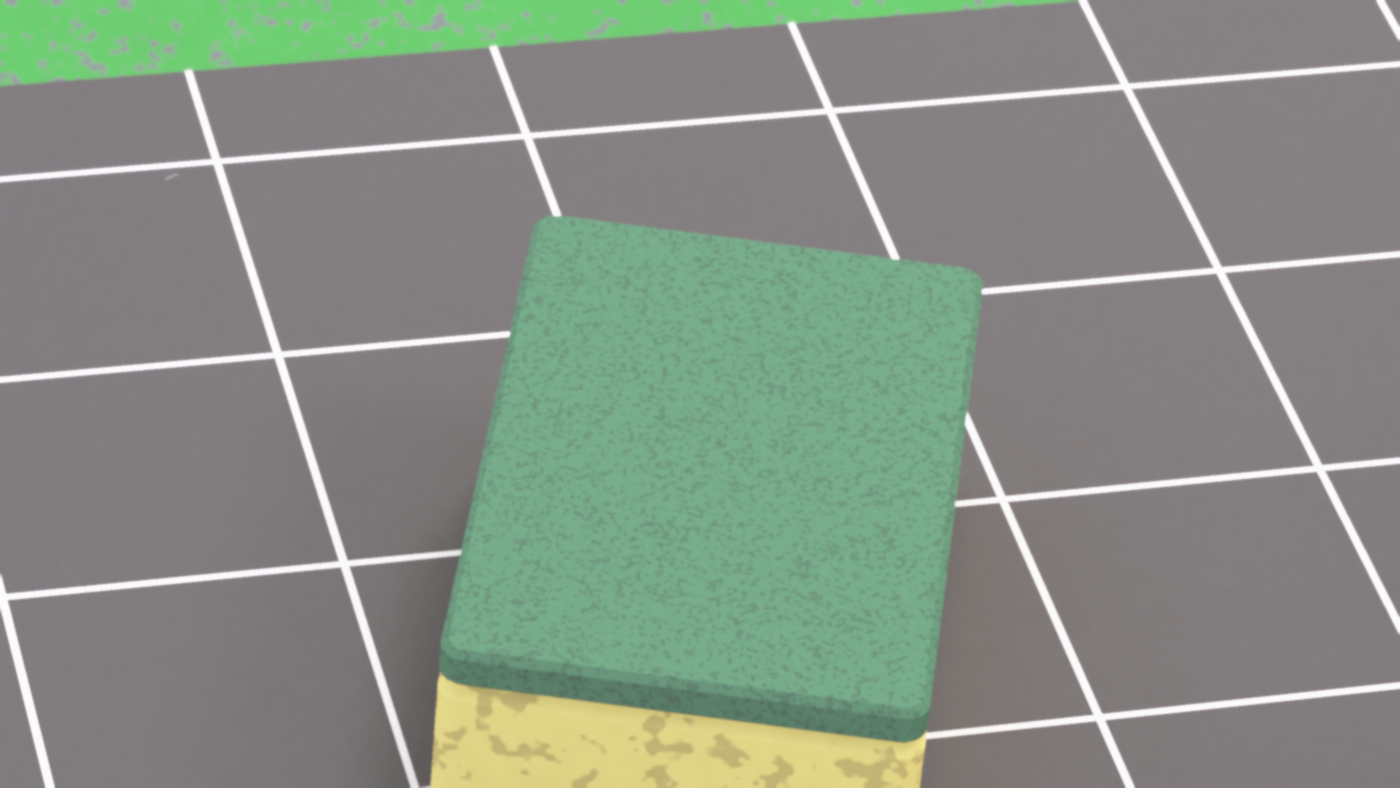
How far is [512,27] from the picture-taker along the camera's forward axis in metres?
2.20

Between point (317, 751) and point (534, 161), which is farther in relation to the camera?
point (534, 161)

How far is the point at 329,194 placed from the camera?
97.1 centimetres

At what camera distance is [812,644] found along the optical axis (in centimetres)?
83.6

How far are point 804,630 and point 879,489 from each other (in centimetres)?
3.2

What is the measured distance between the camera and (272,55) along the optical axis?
7.146 feet

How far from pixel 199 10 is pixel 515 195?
4.046ft

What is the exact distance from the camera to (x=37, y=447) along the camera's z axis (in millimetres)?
918

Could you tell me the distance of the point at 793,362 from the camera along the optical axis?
883mm

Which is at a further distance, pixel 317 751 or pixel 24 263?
pixel 24 263

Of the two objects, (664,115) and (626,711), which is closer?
(626,711)

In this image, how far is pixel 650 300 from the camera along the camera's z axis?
0.89 m

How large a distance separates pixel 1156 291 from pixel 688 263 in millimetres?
99

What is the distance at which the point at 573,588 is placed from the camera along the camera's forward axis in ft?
2.76

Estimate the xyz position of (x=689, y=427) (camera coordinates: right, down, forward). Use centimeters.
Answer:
(-0.1, 0.5, 87.0)

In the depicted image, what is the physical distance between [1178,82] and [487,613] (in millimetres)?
219

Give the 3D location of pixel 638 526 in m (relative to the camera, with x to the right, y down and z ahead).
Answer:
(-0.008, 0.018, 0.852)
